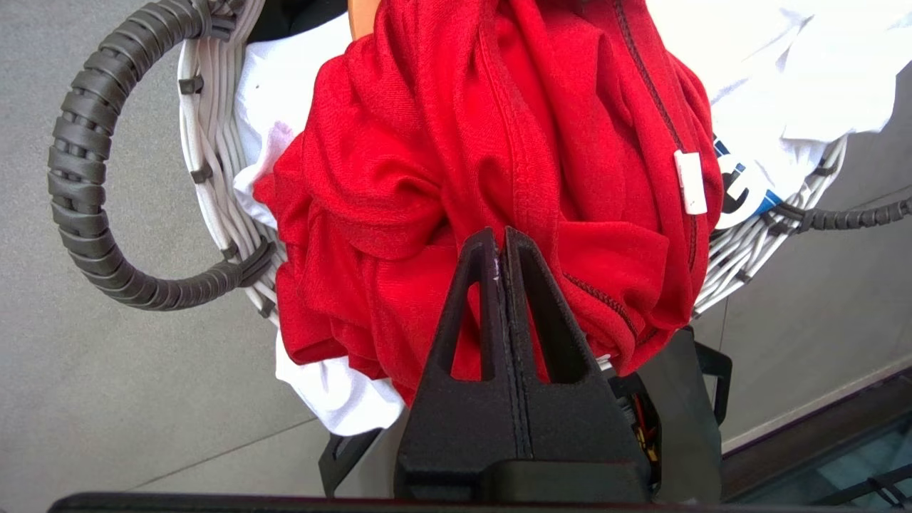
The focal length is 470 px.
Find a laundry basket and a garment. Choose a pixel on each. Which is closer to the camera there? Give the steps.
Laundry basket: at (207, 23), depth ≈ 18.2 cm
Garment: at (508, 112), depth ≈ 14.2 cm
Compare the depths: 14.2 < 18.2
Closer: garment
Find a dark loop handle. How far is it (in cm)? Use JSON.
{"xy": [169, 22], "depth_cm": 16.3}
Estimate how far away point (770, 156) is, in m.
0.242
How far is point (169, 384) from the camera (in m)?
0.659
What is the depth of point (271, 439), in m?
0.771
